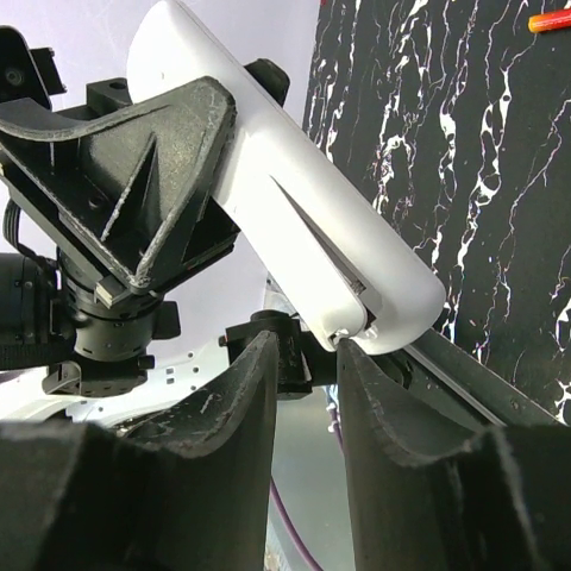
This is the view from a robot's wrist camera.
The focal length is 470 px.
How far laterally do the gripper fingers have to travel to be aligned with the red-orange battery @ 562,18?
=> 0.165 meters to the right
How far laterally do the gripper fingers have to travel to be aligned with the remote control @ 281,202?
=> 0.007 meters to the left
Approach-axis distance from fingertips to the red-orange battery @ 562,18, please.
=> Around 0.243 meters
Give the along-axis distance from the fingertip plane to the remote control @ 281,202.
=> Around 0.036 meters
